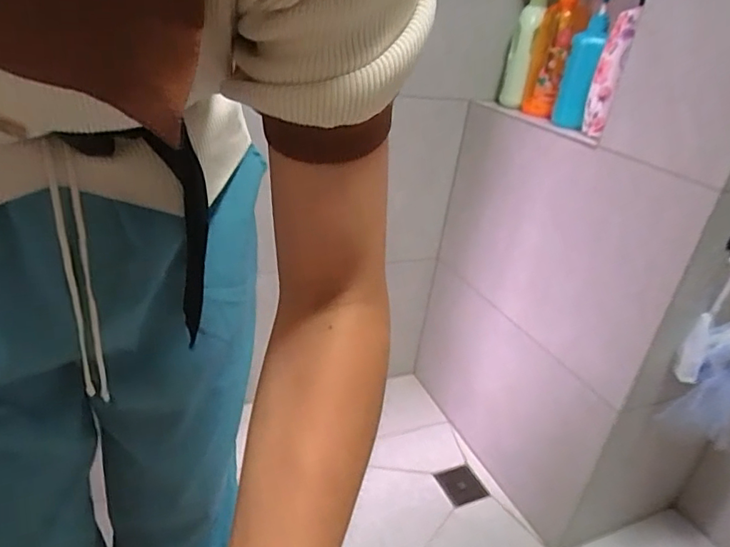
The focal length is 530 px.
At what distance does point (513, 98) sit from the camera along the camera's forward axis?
1.106m

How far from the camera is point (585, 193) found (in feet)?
3.015

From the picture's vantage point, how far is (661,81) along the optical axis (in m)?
0.772

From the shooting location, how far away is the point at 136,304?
445 millimetres

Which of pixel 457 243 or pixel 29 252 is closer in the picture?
pixel 29 252

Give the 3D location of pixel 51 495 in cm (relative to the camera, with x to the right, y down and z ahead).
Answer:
(-30.0, 21.2, 50.1)

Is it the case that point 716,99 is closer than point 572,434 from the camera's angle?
Yes

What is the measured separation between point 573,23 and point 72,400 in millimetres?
1014

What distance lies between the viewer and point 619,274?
2.790ft

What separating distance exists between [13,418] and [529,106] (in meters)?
1.016

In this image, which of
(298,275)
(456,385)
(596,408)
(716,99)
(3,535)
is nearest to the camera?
(298,275)

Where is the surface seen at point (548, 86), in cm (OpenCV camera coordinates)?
(36.1, -36.6, 103.6)

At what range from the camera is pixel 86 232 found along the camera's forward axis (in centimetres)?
39.4

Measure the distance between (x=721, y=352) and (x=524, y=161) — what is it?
49.2 centimetres

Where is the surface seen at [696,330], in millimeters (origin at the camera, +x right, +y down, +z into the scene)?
(519, 89, 819)

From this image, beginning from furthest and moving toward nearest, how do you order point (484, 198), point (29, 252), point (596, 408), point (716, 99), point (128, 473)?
point (484, 198)
point (596, 408)
point (716, 99)
point (128, 473)
point (29, 252)

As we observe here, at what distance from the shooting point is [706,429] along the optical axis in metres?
0.835

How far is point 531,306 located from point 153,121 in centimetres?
96.7

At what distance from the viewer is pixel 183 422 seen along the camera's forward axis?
52.4cm

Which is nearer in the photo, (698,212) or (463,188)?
(698,212)

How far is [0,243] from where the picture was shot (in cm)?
37.3

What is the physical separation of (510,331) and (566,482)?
321mm

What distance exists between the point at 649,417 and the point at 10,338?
95.1cm
